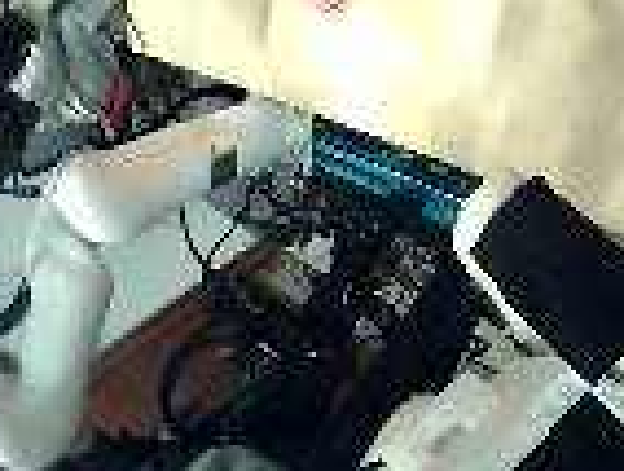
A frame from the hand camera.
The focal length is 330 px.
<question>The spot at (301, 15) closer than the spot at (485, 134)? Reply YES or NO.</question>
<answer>NO</answer>
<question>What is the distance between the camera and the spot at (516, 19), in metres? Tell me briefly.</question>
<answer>Around 0.201 m.</answer>
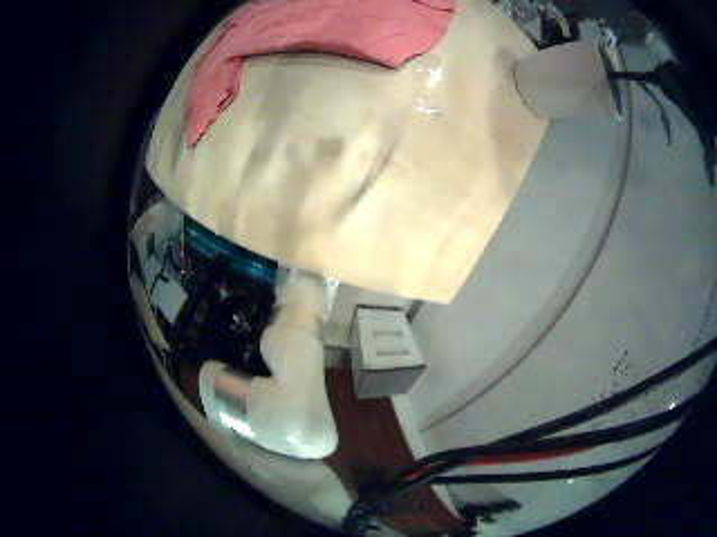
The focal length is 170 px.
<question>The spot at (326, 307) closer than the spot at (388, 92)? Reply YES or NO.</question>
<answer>NO</answer>
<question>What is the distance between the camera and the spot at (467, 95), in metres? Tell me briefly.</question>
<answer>Around 0.250 m.</answer>
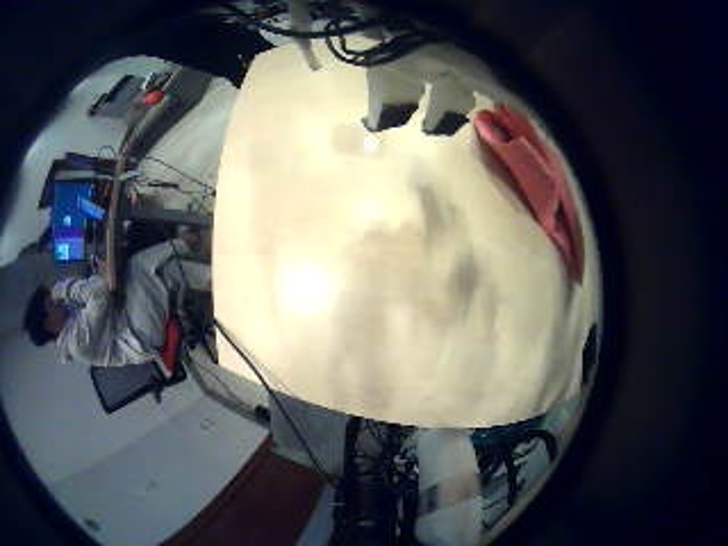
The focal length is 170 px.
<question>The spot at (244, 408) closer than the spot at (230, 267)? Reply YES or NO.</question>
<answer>NO</answer>
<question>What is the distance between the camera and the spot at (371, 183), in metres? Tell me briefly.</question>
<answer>Around 0.148 m.</answer>
